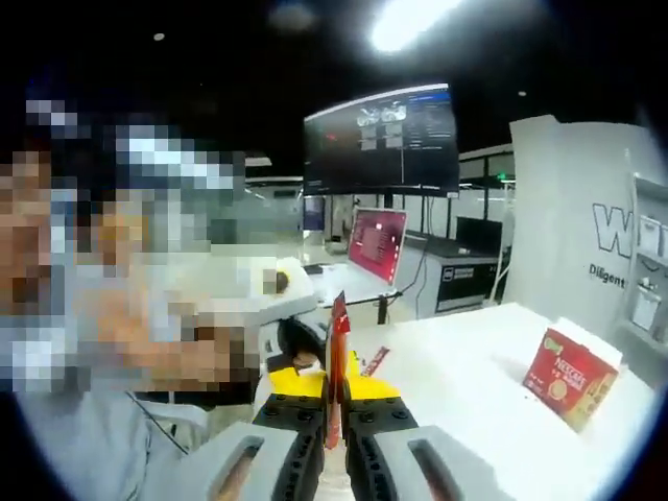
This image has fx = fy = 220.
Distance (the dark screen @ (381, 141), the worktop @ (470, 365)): 0.693 m
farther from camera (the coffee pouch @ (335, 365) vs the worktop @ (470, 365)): the worktop
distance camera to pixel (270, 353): 0.187 m
